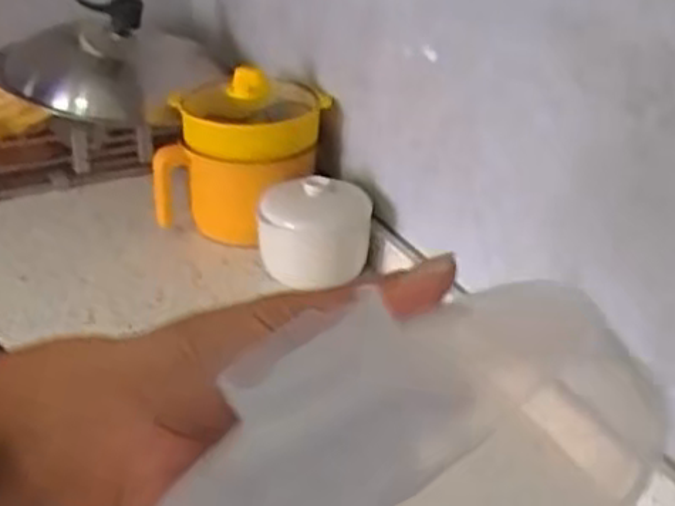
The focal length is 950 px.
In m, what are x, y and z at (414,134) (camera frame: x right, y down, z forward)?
(0.090, -0.140, 1.121)

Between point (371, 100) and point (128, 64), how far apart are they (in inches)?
11.75

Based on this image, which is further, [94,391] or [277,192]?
[277,192]

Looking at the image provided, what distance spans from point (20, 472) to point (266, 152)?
0.765 metres

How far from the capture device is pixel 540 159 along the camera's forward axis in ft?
3.259

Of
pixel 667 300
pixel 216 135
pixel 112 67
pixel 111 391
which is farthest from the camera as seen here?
pixel 112 67

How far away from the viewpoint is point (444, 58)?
1008 millimetres

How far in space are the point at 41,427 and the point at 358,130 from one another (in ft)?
2.900

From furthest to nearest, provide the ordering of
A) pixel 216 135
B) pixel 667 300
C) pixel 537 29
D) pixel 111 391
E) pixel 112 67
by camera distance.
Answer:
pixel 112 67
pixel 216 135
pixel 537 29
pixel 667 300
pixel 111 391

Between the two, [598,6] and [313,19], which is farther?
[313,19]

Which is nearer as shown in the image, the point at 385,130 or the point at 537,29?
the point at 537,29

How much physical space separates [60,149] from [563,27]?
0.687 metres

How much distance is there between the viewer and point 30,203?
1.166 m

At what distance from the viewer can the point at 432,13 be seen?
38.26 inches

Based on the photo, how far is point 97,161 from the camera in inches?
48.17

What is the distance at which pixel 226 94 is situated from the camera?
3.592 ft

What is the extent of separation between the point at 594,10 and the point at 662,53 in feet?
0.209

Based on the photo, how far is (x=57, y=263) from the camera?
1121mm

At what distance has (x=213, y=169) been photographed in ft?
3.516

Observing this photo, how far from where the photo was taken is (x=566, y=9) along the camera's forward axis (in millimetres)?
798

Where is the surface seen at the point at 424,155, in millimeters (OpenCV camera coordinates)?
(103, -116, 1130)

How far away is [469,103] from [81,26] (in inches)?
20.25

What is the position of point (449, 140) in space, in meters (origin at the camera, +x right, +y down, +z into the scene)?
(0.128, -0.129, 1.088)
